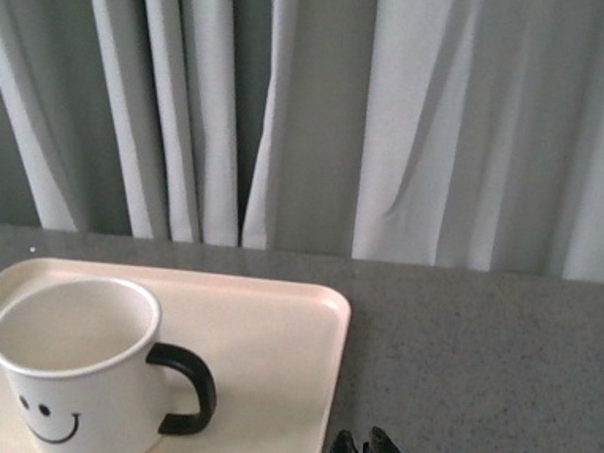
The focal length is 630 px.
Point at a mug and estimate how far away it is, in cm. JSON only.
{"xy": [81, 398], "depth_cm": 34.0}
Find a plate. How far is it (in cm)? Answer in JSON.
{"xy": [268, 338], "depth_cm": 49.5}
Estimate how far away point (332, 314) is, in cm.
52.0
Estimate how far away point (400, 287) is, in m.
0.558
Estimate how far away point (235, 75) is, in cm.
52.4
